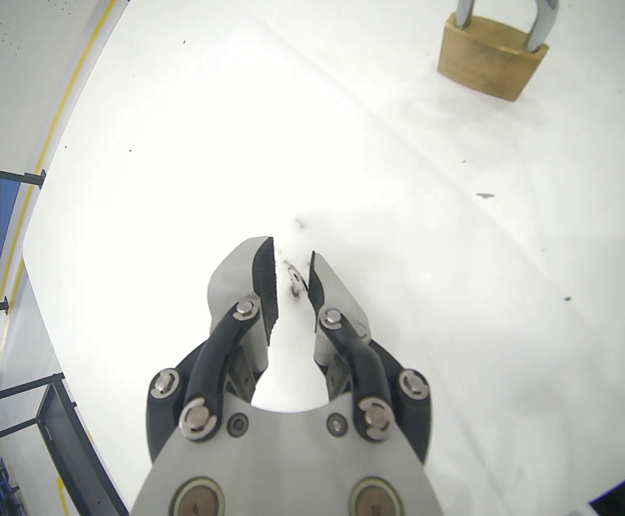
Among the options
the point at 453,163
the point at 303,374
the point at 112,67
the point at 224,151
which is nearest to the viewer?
the point at 453,163

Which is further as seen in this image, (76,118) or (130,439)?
(76,118)

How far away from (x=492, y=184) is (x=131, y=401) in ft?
1.176

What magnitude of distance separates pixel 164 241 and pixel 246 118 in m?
0.129

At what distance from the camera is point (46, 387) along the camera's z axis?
756mm

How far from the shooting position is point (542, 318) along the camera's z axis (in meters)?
0.107

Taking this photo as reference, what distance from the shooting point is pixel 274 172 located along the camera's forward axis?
0.167 m

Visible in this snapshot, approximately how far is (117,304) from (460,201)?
0.316m

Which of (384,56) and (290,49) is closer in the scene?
(384,56)

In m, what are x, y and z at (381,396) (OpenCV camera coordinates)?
(0.024, 0.038, 0.063)

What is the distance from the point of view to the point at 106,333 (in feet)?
0.834

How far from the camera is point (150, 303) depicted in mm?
222

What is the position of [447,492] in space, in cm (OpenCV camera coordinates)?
(8.8, 13.3, 12.1)

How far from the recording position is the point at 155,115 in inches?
8.65

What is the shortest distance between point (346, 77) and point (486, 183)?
10.7 centimetres

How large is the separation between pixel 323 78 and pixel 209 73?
4.25 inches

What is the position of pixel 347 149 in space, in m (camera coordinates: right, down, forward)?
(0.033, -0.070, 0.146)

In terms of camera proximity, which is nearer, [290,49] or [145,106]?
[290,49]

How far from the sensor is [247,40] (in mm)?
177

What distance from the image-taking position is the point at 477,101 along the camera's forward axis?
0.118 meters

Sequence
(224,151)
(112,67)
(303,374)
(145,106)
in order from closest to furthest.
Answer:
(303,374) < (224,151) < (145,106) < (112,67)

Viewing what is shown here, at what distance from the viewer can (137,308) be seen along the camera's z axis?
23.0 cm

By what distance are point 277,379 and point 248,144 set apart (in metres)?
0.176
